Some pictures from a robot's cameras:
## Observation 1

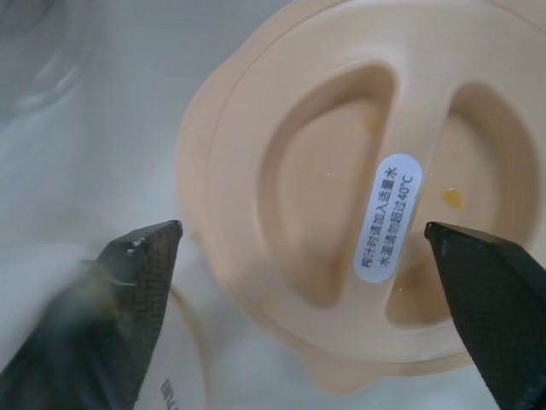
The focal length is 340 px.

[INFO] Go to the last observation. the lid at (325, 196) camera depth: 4.4 inches
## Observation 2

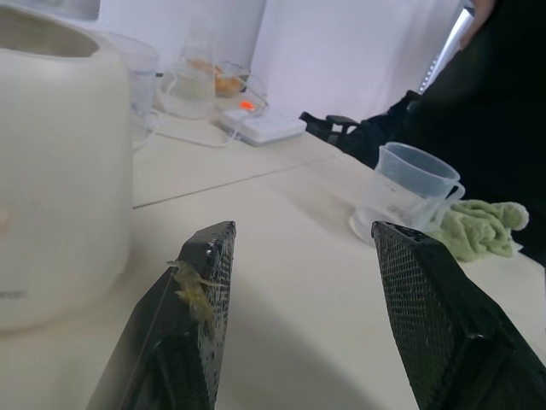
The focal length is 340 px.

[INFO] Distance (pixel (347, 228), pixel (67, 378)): 12.7 inches
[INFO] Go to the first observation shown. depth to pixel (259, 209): 4.3 inches
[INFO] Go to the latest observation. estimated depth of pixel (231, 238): 3.8 inches
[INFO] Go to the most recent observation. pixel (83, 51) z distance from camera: 7.4 inches
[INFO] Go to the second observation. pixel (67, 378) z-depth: 6.5 inches
